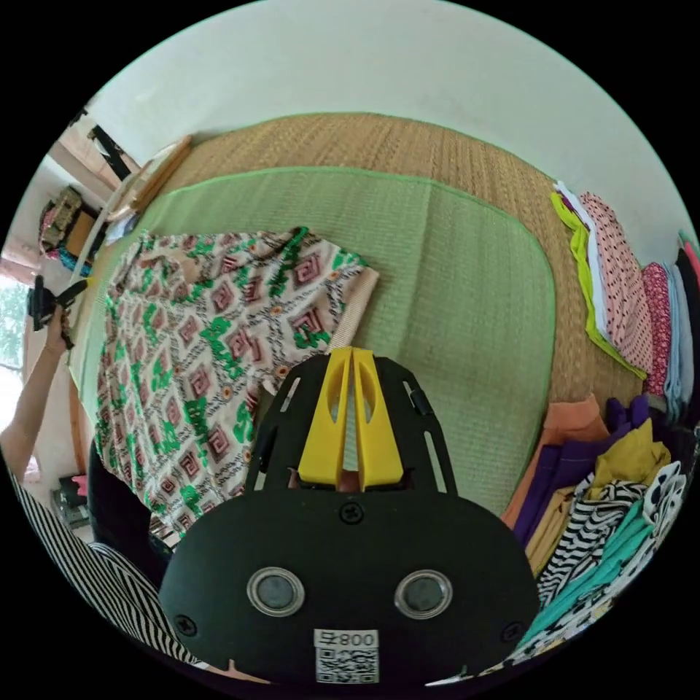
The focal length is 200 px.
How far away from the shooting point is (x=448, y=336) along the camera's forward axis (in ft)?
0.708

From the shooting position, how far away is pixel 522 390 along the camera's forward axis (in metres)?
0.199

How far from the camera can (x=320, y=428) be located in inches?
2.85

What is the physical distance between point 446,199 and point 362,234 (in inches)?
5.88

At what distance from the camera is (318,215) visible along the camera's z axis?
249 mm

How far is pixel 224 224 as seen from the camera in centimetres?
26.7

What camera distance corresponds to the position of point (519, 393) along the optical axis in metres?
0.199

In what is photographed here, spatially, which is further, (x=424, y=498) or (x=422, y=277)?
(x=422, y=277)

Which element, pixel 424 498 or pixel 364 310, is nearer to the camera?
pixel 424 498

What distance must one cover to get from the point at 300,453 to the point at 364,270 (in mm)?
205

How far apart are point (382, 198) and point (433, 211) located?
0.247ft

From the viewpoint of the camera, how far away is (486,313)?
21.4 cm

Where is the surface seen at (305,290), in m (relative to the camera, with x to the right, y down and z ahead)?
(-0.055, -0.075, 0.227)

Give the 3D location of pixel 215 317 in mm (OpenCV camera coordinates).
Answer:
(-186, -51, 238)

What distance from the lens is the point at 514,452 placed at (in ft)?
0.624

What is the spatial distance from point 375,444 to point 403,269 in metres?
0.215

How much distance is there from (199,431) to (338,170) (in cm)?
44.7

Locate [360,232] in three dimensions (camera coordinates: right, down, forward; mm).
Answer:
(10, -161, 240)

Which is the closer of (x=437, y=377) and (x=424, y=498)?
(x=424, y=498)

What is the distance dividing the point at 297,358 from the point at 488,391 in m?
0.221

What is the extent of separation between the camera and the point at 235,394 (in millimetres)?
223
